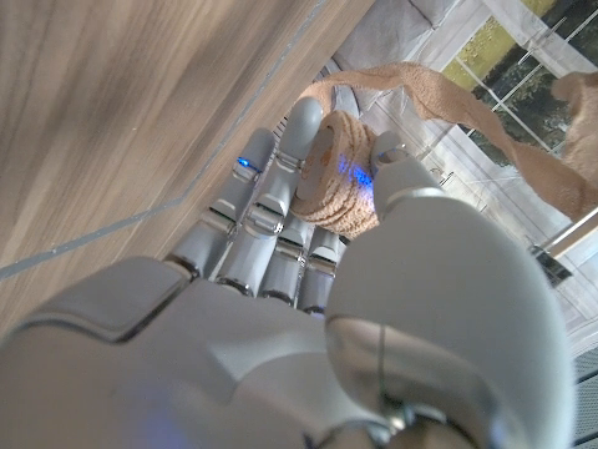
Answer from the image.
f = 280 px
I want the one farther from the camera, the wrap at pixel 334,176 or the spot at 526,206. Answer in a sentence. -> Comparing the wrap at pixel 334,176 with the spot at 526,206, the object at greater depth is the spot at 526,206.
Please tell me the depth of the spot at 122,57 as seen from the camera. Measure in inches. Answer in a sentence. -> From the lens, the spot at 122,57 is about 6.7 in away.
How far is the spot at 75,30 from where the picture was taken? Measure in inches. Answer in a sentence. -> The spot at 75,30 lies at roughly 5.4 in from the camera.
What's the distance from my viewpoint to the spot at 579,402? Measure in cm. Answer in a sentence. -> The distance between the lens and the spot at 579,402 is 119.5 cm.
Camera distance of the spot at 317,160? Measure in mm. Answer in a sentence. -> Measured from the camera, the spot at 317,160 is 130 mm away.
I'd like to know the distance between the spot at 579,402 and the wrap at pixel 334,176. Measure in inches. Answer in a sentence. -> The spot at 579,402 and the wrap at pixel 334,176 sit about 69.1 in from each other.
